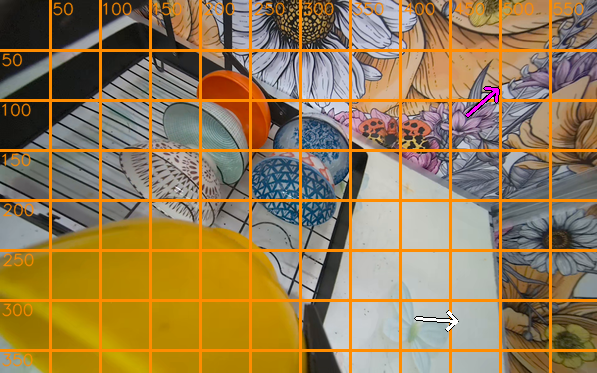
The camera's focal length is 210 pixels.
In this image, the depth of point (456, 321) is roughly 33.8 centimetres.
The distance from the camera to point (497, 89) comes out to 32.2 centimetres.
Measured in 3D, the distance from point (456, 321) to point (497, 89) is 34.8 centimetres.
